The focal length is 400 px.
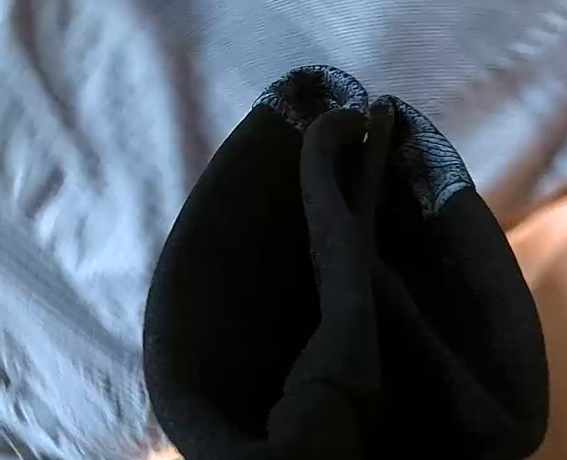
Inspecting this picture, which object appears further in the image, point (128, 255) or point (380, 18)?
point (128, 255)

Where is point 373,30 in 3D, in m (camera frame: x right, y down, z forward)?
(0.040, -0.105, 0.180)

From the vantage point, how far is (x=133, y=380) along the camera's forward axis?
0.440 m

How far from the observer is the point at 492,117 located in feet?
0.601

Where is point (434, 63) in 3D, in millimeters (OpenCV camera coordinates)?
(71, -89, 178)

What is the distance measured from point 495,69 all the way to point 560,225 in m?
0.113

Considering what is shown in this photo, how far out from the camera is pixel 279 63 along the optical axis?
20.8 cm

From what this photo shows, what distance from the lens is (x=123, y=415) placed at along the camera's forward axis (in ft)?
1.604

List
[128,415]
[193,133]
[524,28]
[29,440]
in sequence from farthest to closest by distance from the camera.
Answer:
[29,440], [128,415], [193,133], [524,28]

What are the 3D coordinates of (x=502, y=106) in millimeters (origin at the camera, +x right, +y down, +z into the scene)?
(110, -72, 179)

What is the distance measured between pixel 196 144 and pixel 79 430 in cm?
60.3

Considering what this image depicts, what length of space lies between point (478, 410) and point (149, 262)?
27.6 cm

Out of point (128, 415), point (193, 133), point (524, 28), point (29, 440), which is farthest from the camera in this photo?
point (29, 440)

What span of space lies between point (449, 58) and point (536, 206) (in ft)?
0.361

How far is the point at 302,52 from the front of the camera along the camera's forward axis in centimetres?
20.0

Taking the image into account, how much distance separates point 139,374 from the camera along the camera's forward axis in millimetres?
429

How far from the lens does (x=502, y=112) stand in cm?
18.1

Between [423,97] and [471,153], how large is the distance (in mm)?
41

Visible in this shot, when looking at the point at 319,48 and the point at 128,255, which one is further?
the point at 128,255

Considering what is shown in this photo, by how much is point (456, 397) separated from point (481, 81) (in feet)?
0.546

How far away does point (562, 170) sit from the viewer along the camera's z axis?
193 millimetres

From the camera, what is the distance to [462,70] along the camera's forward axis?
17.6cm

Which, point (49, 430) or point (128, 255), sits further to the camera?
point (49, 430)
